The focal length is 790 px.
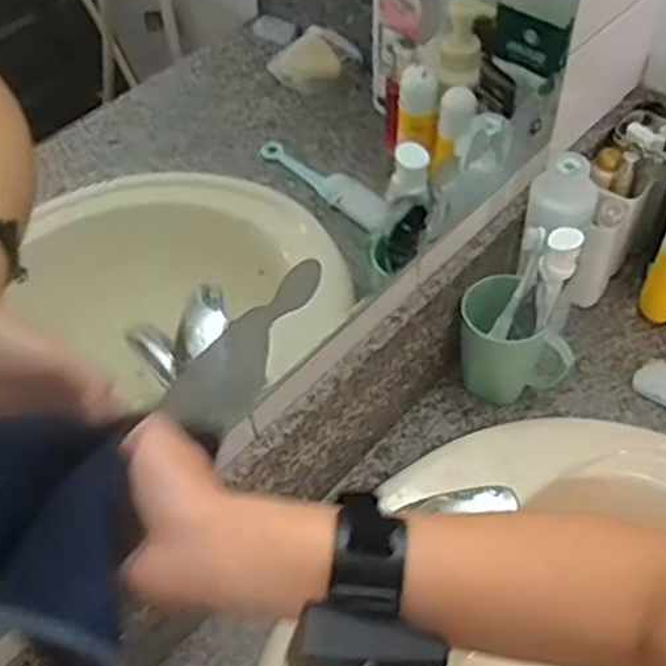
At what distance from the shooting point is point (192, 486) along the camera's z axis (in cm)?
39.9

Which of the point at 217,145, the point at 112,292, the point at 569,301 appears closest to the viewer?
the point at 569,301

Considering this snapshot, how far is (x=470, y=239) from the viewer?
72.4 centimetres

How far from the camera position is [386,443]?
2.531 feet

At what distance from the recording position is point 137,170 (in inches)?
39.81

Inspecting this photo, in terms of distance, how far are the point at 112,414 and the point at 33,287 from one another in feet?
1.65

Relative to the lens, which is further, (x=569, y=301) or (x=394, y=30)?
(x=394, y=30)

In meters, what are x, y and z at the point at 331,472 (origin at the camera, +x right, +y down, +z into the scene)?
(0.000, 0.130, 0.724)

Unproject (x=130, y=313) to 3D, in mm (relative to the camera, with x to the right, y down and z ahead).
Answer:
(-226, -19, 922)

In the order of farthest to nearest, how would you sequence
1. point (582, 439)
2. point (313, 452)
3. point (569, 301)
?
point (569, 301) → point (582, 439) → point (313, 452)

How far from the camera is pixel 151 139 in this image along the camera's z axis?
3.437 ft

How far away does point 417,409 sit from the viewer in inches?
31.21

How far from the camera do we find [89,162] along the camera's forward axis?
1.02 meters

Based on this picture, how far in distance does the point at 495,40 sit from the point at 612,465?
48.3cm

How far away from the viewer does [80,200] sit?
98.0 cm

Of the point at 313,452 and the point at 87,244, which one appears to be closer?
the point at 313,452

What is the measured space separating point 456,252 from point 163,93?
1.842 ft

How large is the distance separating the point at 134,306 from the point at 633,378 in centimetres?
55.6

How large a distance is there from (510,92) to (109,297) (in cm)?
50.0

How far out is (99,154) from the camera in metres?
1.03

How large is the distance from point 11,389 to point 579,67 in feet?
1.84

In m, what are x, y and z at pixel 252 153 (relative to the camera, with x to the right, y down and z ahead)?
(-0.096, -0.220, 1.017)

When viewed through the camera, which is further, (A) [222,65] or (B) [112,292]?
(A) [222,65]
